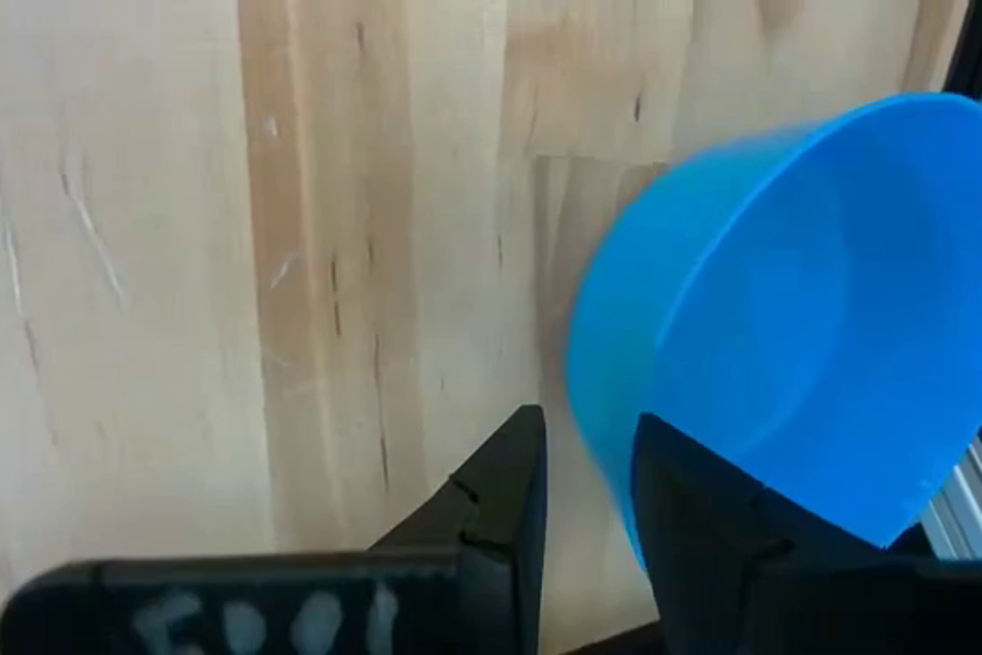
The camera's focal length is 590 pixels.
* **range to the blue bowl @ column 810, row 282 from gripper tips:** 9.1 cm
